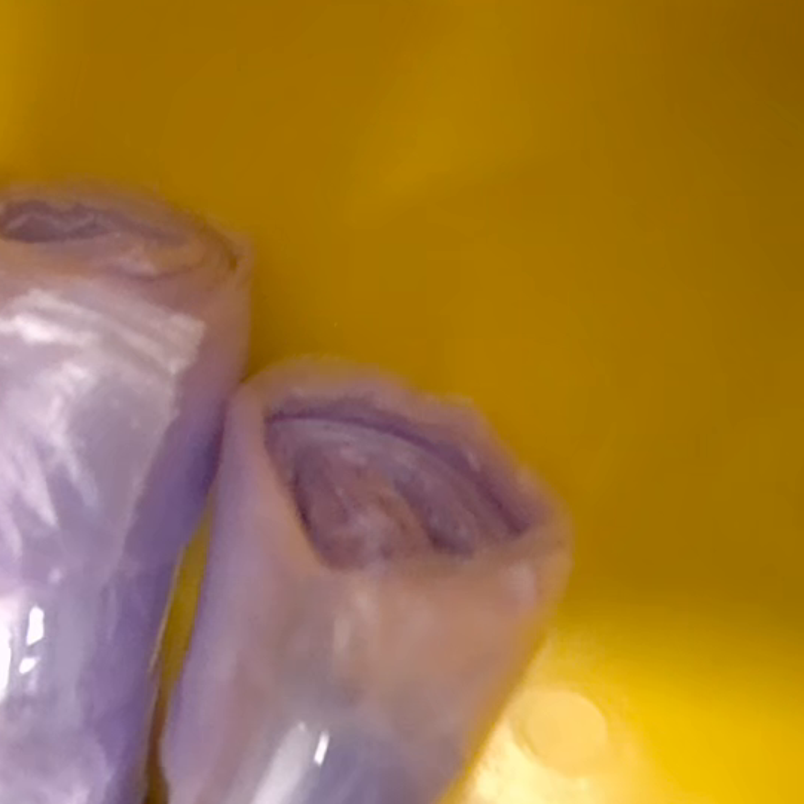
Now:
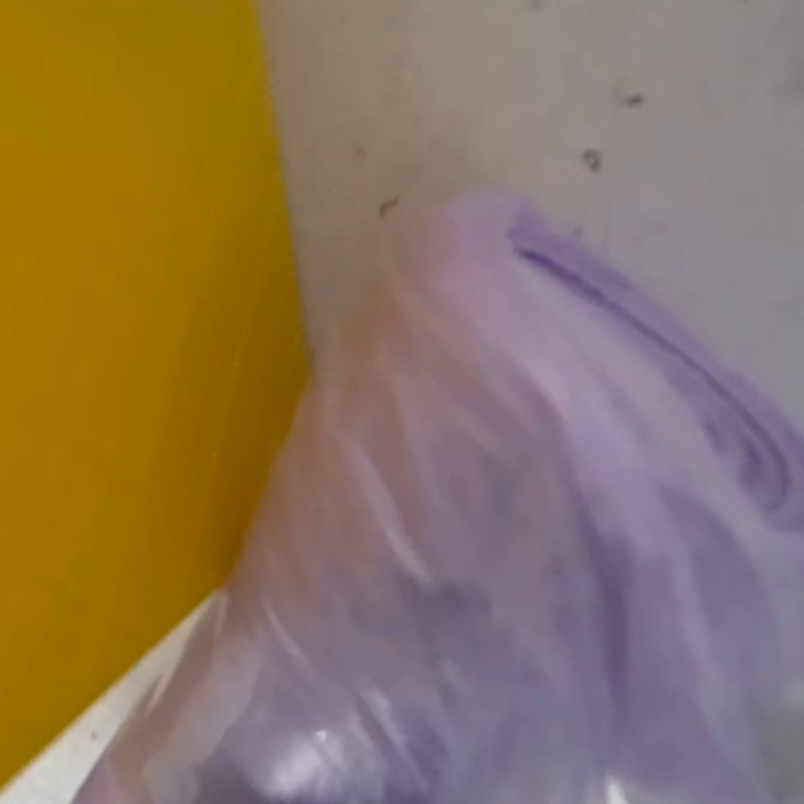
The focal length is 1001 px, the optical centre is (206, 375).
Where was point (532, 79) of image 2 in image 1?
out of view
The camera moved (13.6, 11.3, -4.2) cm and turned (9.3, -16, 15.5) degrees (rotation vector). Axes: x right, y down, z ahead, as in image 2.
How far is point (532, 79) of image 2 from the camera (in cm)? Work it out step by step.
Match in image 1: out of view, so can't triangulate
Estimated depth ≈ 9.2 cm
